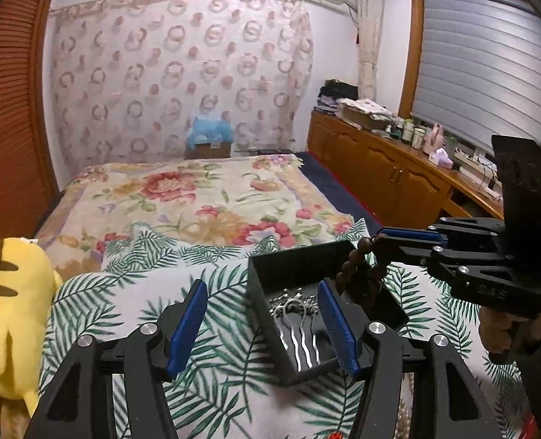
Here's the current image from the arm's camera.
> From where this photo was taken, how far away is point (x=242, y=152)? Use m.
2.057 meters.
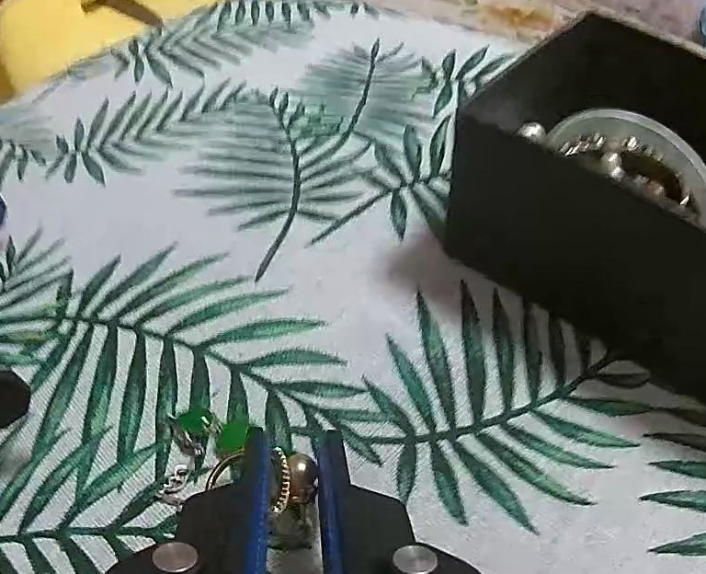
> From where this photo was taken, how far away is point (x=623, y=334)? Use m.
0.156 meters.
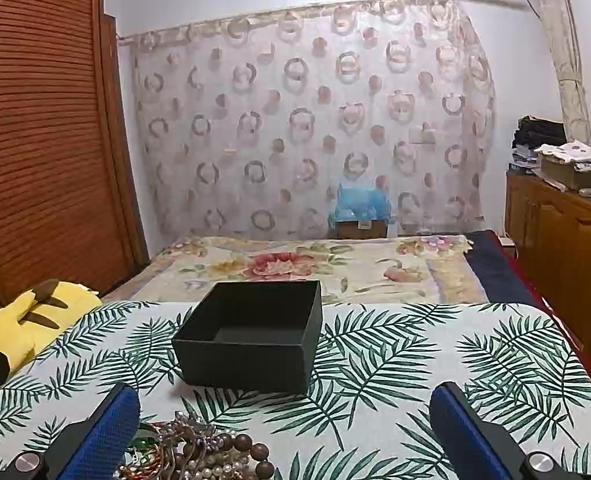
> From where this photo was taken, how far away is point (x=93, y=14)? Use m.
1.106 meters.
